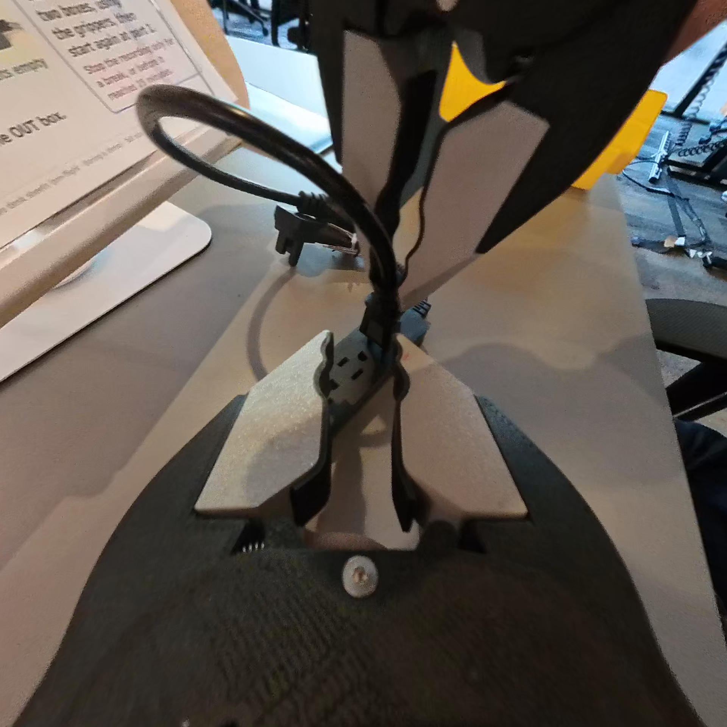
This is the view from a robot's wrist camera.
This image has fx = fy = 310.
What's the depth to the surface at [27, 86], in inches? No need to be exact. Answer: 5
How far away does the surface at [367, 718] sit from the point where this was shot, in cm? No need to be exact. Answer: 4
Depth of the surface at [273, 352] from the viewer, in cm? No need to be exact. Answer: 22
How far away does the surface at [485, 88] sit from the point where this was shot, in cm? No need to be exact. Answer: 33
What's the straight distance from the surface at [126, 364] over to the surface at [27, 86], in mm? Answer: 145
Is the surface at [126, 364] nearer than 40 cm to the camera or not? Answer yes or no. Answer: yes
